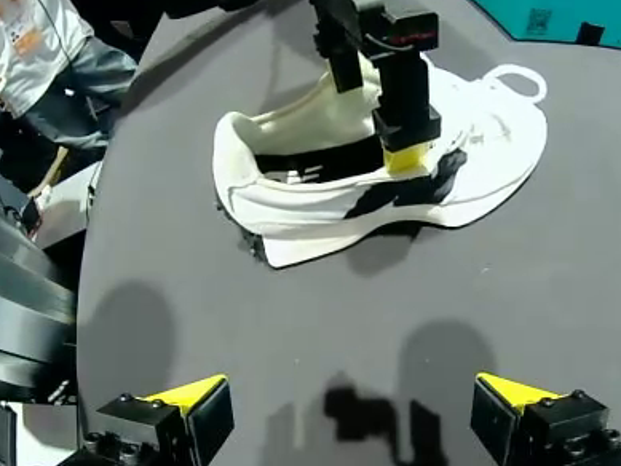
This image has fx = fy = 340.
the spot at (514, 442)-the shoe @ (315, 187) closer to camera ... The spot at (514, 442)
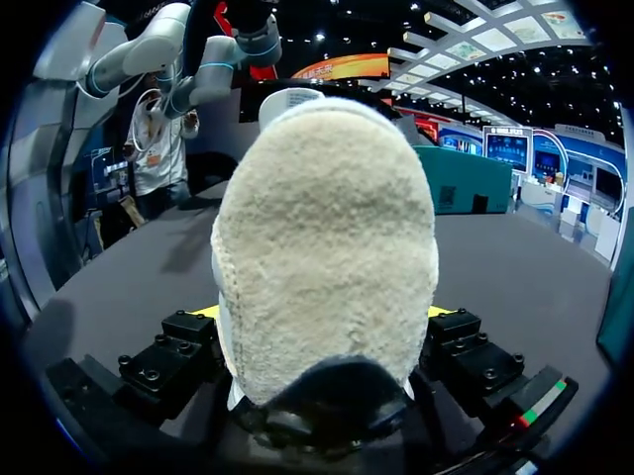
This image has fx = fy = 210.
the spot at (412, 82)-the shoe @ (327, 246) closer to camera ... The shoe @ (327, 246)
